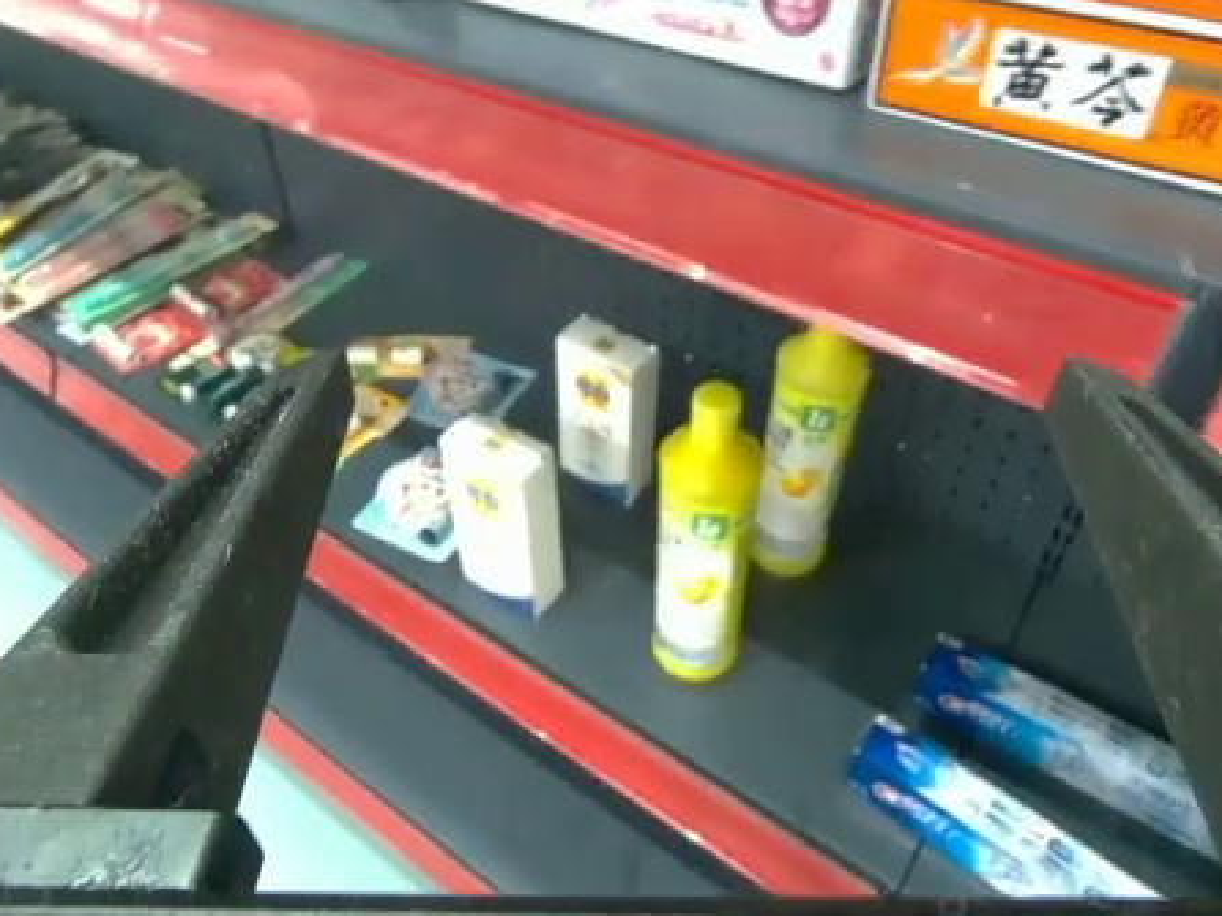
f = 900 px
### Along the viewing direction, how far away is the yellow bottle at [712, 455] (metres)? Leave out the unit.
0.493

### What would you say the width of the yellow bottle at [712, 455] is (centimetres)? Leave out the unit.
5.0

